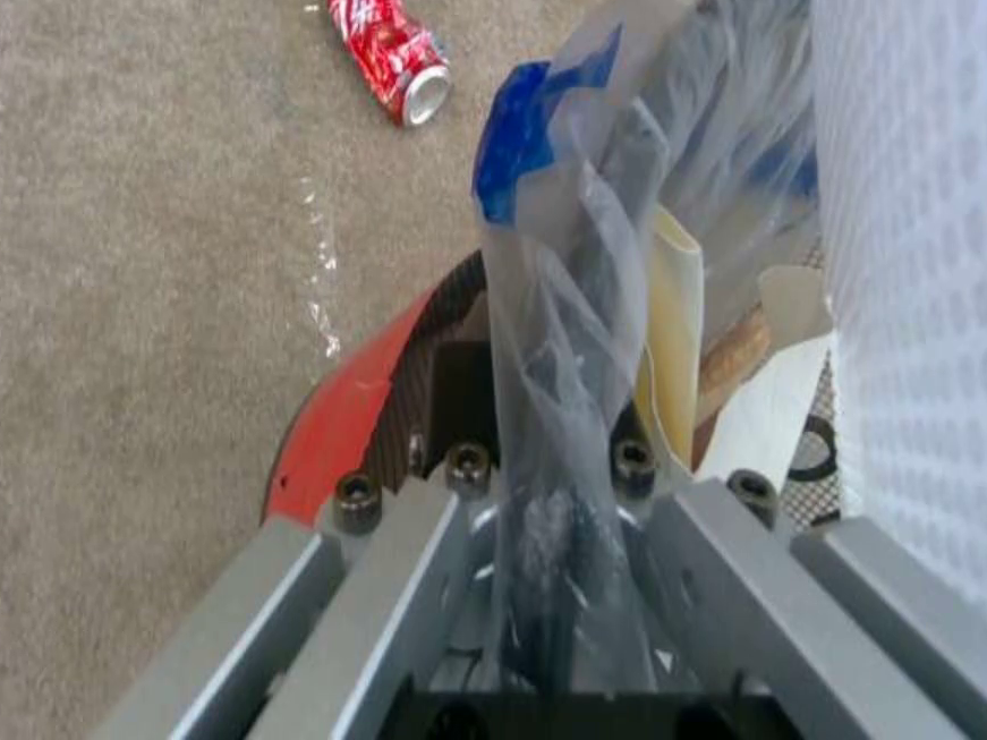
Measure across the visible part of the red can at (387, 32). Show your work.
Actual size ≈ 6.1 cm
Edges: (351, 54), (411, 18)
Size in the image = √((411 - 351)² + (54 - 18)²) = 70 px
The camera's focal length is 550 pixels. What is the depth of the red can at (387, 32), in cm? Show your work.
Depth = focal length · actual size / size in the image = 550 · 6.1 / 70 = 47.9 cm
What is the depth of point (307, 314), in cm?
44.3
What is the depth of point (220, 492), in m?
0.387
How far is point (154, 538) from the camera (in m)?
0.366
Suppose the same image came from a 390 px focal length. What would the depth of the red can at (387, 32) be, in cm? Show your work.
Depth = focal length · actual size / size in the image = 390 · 6.1 / 70 = 34.0 cm
